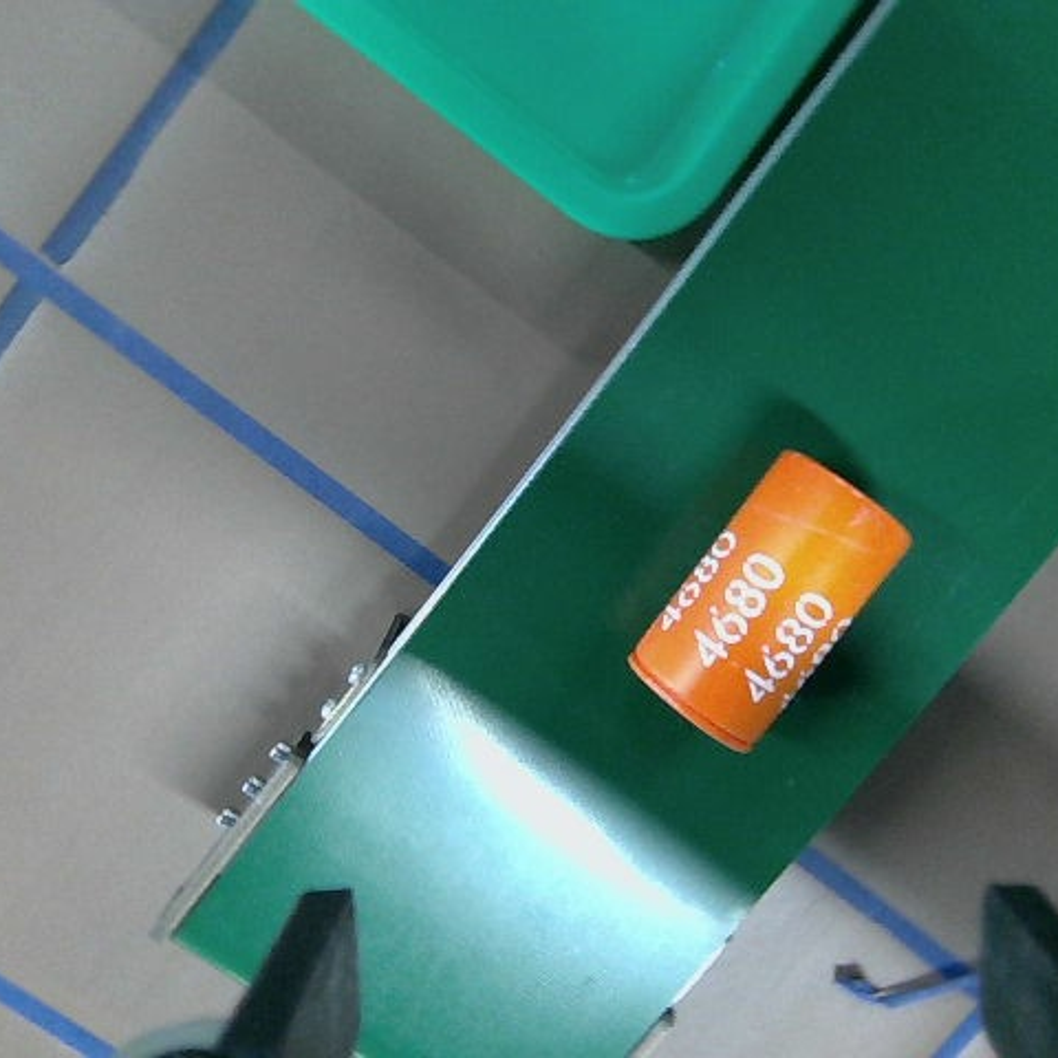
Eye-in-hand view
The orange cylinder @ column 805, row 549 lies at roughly 11.6 inches from the camera.
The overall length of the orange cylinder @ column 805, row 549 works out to 3.2 inches.
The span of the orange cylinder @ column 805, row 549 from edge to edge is 1.8 inches.
